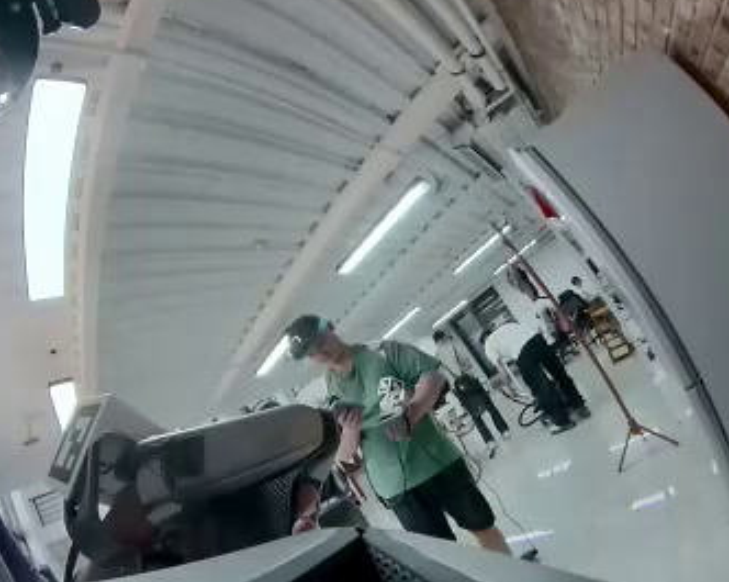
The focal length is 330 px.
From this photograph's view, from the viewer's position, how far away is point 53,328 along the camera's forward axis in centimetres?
202.3

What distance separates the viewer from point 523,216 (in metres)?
4.484

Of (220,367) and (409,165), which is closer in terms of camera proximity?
(409,165)

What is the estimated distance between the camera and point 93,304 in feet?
6.437

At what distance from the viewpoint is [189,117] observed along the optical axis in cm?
168.2

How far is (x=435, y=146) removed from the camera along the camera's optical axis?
3118mm

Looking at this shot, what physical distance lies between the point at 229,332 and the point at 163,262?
1409 mm

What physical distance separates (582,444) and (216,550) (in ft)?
9.867

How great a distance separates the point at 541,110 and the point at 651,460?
298.0 centimetres

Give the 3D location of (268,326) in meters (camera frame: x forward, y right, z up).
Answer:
(3.611, -1.063, -0.369)

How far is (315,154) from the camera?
2.467m

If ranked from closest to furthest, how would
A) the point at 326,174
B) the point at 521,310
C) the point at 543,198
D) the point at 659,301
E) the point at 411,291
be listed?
the point at 659,301 → the point at 543,198 → the point at 326,174 → the point at 521,310 → the point at 411,291

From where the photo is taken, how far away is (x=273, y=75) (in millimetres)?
1790

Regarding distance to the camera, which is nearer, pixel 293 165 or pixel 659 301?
pixel 659 301

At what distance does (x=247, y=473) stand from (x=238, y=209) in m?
2.559

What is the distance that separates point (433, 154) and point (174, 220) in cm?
236.9

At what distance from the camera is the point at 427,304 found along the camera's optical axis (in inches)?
171.19

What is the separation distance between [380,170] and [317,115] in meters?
0.761

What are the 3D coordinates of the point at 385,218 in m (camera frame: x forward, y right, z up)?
(3.115, 0.191, 0.673)

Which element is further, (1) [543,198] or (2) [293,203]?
(2) [293,203]

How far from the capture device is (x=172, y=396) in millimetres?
3617

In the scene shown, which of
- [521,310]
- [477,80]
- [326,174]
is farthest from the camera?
[521,310]

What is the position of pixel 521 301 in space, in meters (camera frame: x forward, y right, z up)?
(3.767, 1.857, -0.079)
